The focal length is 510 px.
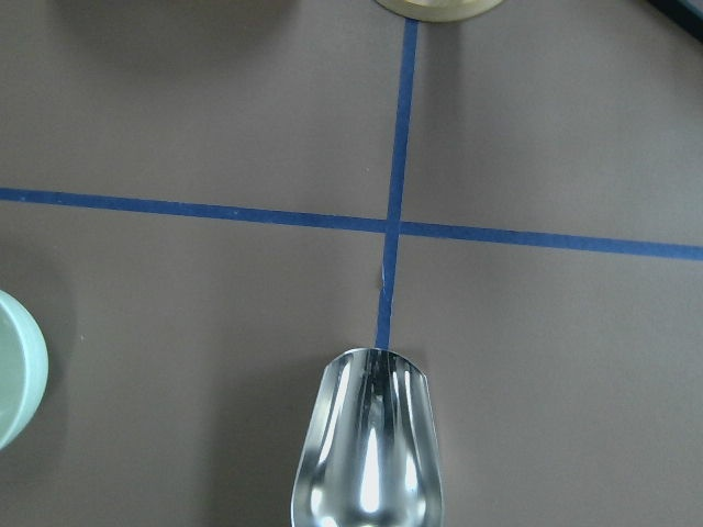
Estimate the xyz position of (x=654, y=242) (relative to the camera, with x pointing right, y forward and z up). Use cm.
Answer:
(21.6, 36.4, 1.4)

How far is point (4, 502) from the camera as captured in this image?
378 millimetres

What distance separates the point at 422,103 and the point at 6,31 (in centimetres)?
34.0

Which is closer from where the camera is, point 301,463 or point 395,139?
point 301,463

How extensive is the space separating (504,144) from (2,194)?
390 millimetres

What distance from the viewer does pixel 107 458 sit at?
0.377 m

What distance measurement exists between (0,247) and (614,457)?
484mm

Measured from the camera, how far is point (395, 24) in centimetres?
38.7

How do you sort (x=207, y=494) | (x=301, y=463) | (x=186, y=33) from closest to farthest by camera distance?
1. (x=301, y=463)
2. (x=207, y=494)
3. (x=186, y=33)

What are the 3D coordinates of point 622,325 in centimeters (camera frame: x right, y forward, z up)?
(19.2, 36.1, -4.5)

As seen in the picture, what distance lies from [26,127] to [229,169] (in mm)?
168

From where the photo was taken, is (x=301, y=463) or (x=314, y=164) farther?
(x=314, y=164)

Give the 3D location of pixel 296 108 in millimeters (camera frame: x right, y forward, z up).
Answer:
(-43, 387, 117)

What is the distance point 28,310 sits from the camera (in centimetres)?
39.1

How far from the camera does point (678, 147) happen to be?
367 mm

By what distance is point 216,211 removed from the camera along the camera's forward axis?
0.386 meters

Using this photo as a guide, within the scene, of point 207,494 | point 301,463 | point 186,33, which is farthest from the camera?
point 186,33

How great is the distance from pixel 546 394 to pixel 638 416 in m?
0.065

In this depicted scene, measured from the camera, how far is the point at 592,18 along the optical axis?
0.377 m

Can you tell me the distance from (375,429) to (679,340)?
0.224 meters

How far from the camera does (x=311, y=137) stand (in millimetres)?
385

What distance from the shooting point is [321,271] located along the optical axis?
0.378 m
